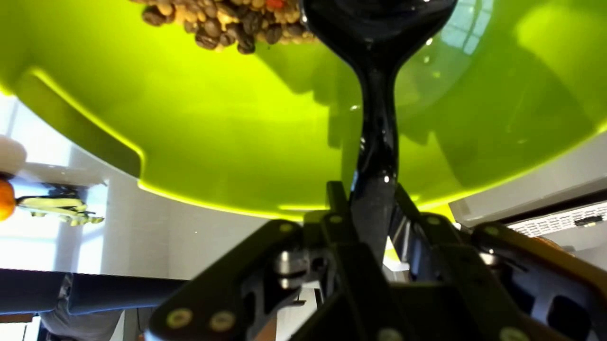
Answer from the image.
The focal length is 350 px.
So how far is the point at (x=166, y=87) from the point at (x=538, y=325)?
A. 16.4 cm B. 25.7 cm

A

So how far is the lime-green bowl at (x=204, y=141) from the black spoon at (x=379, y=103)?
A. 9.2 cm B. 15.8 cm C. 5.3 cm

A

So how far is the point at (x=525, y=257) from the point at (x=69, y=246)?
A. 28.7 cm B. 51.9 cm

B

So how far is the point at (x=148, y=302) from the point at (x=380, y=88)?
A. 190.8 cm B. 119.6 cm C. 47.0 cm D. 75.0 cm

A

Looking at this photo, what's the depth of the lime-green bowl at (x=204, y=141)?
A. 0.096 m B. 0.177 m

B

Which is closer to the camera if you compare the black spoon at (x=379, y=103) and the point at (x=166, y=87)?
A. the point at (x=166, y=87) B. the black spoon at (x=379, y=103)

B

